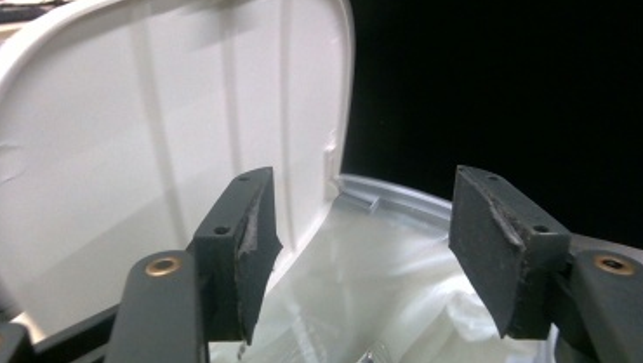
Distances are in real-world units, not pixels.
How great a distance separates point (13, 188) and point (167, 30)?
0.05 meters

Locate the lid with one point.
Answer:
(152, 138)

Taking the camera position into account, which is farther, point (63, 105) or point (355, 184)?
point (355, 184)

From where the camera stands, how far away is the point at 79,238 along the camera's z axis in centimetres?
10.2

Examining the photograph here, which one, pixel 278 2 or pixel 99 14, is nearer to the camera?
pixel 99 14

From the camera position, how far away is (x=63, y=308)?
0.339 feet

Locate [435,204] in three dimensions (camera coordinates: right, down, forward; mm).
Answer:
(67, 13, 220)

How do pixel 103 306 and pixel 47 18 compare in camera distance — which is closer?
pixel 47 18

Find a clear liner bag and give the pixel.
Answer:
(377,287)

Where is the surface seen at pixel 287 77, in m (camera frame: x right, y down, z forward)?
(-0.014, -0.045, 0.161)

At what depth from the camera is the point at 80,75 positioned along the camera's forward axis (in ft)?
0.29

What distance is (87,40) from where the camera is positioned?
0.09 m

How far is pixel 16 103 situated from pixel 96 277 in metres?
0.05

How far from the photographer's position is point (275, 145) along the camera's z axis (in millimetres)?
174

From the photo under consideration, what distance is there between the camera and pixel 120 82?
0.320 feet

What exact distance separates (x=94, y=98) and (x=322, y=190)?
0.505 feet

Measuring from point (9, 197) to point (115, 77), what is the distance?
3.6 centimetres

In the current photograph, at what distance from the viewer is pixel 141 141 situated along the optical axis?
4.33 inches

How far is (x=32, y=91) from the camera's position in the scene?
8.0 centimetres
